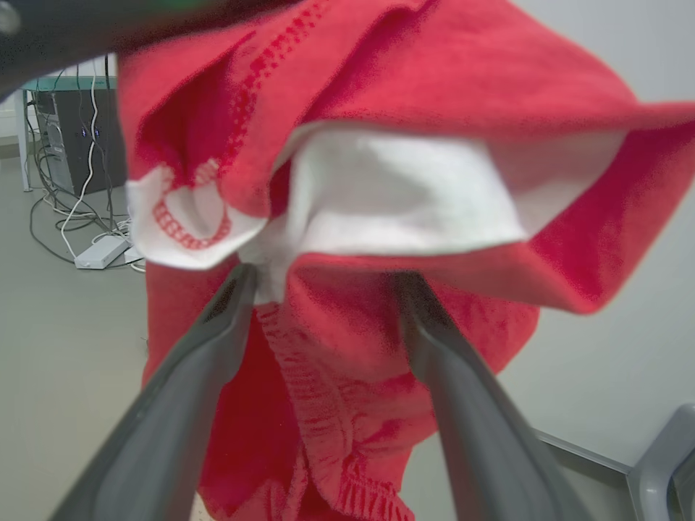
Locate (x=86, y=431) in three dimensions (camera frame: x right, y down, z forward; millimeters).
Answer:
(-474, 312, 608)

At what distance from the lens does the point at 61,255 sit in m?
1.093

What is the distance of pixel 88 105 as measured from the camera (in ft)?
4.432

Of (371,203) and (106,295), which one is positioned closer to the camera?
(371,203)

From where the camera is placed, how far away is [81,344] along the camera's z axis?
0.786 m

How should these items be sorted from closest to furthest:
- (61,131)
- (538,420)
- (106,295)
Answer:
(538,420), (106,295), (61,131)

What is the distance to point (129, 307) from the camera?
0.926 metres

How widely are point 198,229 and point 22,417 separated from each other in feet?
2.768

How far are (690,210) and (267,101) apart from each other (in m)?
0.585

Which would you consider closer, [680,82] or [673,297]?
[680,82]

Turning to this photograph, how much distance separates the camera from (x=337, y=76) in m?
0.062

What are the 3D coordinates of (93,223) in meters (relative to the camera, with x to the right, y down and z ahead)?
(-0.987, -0.142, 1.309)

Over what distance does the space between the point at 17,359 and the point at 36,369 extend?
62mm

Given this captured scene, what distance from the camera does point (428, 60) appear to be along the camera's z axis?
0.207ft

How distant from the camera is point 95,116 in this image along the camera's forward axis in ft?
4.583

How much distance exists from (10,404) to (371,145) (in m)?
0.916

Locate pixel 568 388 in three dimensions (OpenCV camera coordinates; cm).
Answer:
(36.4, 21.2, 59.4)

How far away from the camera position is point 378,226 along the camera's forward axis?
72 mm

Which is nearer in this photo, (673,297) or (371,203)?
(371,203)

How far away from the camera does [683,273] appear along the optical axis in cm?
47.0

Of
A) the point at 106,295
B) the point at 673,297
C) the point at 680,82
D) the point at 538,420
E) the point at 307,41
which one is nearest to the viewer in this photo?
the point at 307,41

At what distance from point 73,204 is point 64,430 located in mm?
1159

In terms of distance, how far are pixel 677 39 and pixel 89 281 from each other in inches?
52.36
